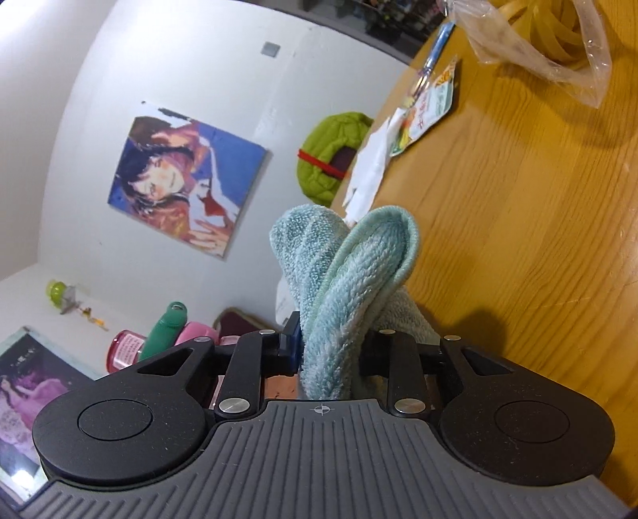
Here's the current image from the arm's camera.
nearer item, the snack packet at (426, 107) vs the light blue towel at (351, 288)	light blue towel
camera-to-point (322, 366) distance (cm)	9
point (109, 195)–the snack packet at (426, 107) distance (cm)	193
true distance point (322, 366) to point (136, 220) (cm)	191
